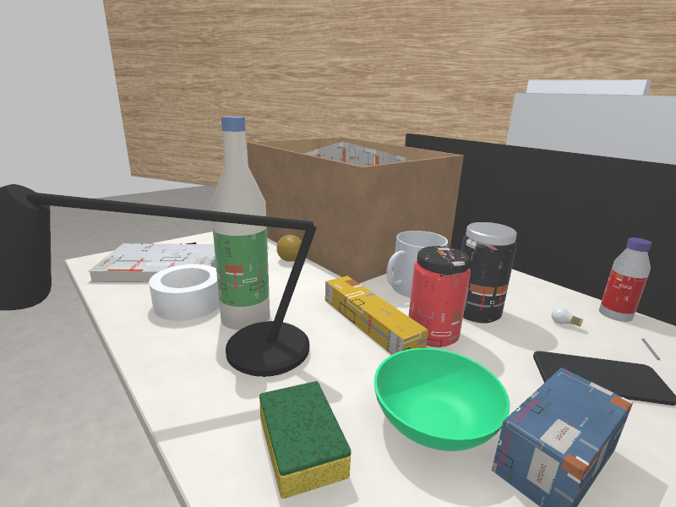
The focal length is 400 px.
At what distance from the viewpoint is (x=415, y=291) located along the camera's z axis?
561mm

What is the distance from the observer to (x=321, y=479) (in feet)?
1.17

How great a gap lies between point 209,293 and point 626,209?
943mm

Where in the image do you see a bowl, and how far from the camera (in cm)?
(440, 398), 46.8 cm

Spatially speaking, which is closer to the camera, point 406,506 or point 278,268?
point 406,506

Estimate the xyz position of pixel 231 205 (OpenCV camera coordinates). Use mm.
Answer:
(-141, -63, 527)

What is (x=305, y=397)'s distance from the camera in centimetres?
41.9

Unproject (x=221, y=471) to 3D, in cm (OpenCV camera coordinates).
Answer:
(-10.9, 20.5, 37.5)

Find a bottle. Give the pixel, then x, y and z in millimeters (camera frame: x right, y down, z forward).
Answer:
(626,281), at (460, 45, 633)

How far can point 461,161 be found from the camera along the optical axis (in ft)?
2.81

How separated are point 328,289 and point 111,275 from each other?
1.314 ft

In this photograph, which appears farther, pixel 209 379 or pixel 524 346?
pixel 524 346

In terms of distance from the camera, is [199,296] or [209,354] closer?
[209,354]

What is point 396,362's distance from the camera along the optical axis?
47.7 centimetres

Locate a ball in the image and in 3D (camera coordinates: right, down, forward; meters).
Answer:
(288, 248), at (-0.101, -0.011, 0.810)

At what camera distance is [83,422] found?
1.48 m

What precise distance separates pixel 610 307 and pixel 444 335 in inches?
12.61

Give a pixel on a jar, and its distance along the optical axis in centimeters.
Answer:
[487, 269], 59.7 centimeters

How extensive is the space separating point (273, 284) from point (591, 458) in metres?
0.54

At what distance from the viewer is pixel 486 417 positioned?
0.43 m

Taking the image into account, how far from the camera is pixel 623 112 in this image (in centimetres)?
165.2
